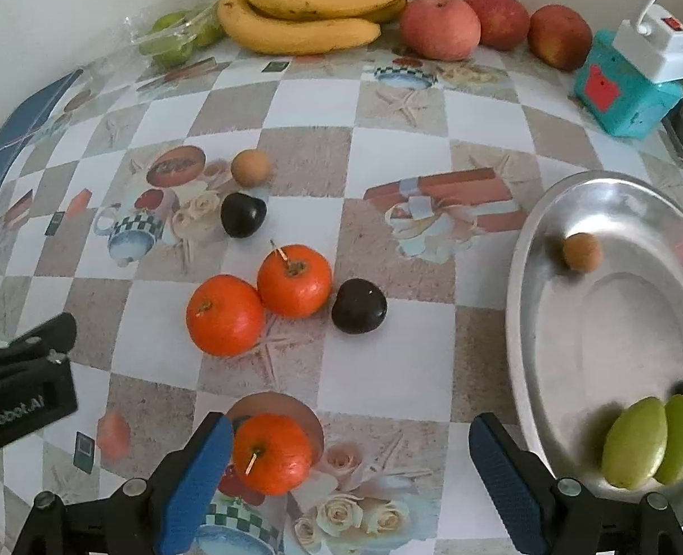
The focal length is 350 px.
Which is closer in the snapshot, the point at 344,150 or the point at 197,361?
the point at 197,361

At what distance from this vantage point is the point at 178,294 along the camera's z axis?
19.4 centimetres

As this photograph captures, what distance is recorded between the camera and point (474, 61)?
272 mm

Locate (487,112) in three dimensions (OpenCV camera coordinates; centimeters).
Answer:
(11.4, -13.6, 23.6)

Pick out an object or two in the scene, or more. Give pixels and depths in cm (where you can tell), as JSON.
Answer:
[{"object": "small brown fruit", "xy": [250, 167], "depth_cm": 20.4}, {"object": "teal box", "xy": [626, 90]}, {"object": "dark plum", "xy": [359, 307], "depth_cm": 16.2}, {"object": "orange", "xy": [272, 453], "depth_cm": 12.9}, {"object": "steel tray", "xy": [531, 287], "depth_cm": 16.8}]

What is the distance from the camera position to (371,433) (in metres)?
0.156

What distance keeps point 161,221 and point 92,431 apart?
0.150m

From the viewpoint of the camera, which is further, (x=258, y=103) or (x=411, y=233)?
(x=258, y=103)

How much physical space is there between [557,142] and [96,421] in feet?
1.275

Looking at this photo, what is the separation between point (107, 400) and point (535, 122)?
372 mm

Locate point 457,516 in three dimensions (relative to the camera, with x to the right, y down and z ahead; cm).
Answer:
(5.8, 11.7, 13.4)

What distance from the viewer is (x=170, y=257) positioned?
0.673 ft

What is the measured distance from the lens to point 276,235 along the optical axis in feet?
0.667

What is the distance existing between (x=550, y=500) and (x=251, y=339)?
14.0 centimetres

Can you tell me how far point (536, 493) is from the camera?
0.060m

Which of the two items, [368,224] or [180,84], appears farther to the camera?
[180,84]

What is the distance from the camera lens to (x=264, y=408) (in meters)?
0.164

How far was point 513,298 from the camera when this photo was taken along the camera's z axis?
14.5 centimetres
